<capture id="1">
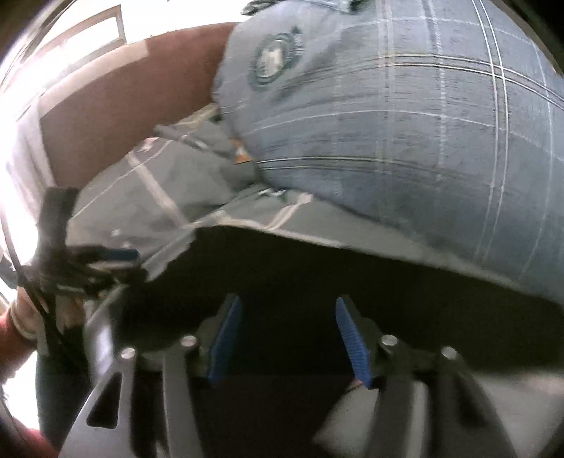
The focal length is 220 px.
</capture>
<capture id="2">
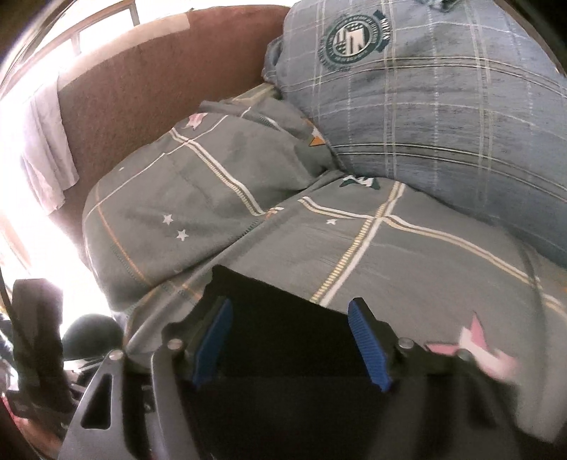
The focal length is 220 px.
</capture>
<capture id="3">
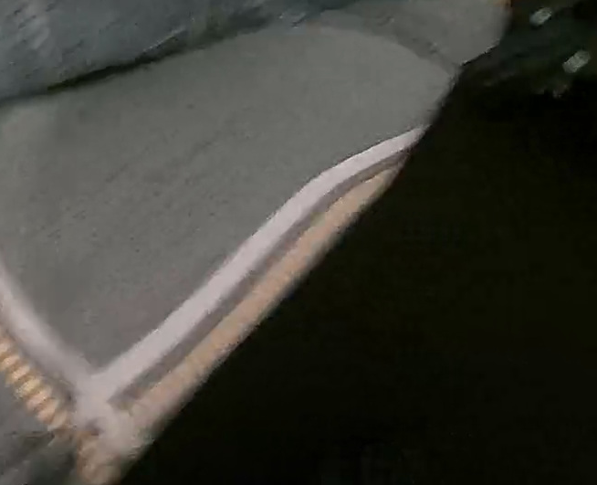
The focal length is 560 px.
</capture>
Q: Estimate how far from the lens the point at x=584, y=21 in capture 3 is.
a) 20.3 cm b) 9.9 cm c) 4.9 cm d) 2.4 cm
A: a) 20.3 cm
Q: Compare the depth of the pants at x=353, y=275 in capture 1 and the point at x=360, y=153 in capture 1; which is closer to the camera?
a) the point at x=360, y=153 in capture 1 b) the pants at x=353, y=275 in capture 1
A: b) the pants at x=353, y=275 in capture 1
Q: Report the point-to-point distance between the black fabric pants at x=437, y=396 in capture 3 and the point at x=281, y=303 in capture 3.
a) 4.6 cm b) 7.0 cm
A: a) 4.6 cm
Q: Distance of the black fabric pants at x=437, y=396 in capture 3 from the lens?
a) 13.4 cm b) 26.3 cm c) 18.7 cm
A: a) 13.4 cm
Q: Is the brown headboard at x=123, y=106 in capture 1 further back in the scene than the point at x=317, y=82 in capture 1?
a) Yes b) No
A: a) Yes
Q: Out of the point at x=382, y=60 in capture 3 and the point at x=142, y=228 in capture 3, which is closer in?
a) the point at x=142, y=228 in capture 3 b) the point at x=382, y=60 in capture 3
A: a) the point at x=142, y=228 in capture 3
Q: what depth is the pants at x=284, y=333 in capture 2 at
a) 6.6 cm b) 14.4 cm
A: b) 14.4 cm
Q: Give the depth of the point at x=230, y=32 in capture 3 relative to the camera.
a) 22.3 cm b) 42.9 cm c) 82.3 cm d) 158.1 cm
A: a) 22.3 cm
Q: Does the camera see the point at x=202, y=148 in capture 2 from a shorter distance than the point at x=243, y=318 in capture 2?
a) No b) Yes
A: a) No
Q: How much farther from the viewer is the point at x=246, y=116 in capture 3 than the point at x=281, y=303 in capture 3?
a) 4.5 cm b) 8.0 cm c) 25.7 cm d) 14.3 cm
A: a) 4.5 cm
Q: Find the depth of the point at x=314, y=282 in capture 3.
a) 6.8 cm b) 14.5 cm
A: b) 14.5 cm
